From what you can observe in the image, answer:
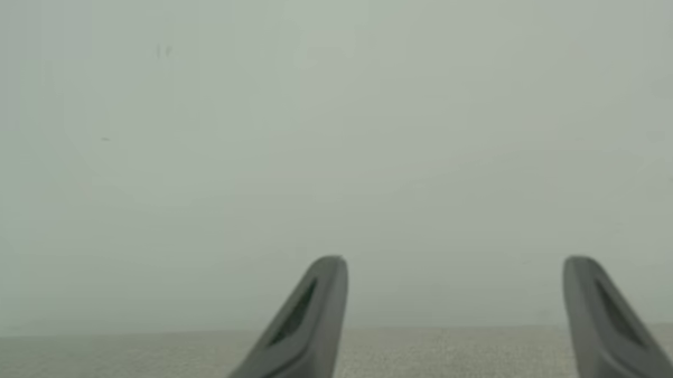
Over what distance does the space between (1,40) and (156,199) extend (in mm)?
249

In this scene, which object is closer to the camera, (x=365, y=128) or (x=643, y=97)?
(x=643, y=97)

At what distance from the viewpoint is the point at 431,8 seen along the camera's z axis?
567mm

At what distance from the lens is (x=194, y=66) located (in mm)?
664

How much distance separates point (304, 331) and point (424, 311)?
23.20 inches

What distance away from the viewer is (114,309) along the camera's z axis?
80.3 cm

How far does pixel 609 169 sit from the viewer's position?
0.550 meters

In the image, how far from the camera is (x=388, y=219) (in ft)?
2.095

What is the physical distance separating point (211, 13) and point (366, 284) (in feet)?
1.132

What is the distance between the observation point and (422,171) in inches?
24.11

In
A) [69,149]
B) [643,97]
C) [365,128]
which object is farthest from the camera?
[69,149]

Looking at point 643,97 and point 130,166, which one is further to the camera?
point 130,166

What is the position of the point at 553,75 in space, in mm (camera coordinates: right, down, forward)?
(221, -119, 545)

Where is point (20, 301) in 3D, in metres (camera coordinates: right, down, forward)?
(-0.440, 0.162, 0.855)

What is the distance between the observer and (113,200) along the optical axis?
0.750m

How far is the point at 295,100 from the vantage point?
0.637 meters

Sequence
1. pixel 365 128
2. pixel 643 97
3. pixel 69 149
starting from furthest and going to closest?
pixel 69 149 > pixel 365 128 > pixel 643 97

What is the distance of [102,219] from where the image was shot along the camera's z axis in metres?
0.764

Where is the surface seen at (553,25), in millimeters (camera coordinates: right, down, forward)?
(216, -166, 534)

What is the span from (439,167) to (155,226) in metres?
0.369

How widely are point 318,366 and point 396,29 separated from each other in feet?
1.765

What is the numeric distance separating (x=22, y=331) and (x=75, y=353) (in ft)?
1.330

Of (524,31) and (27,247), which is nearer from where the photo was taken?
(524,31)
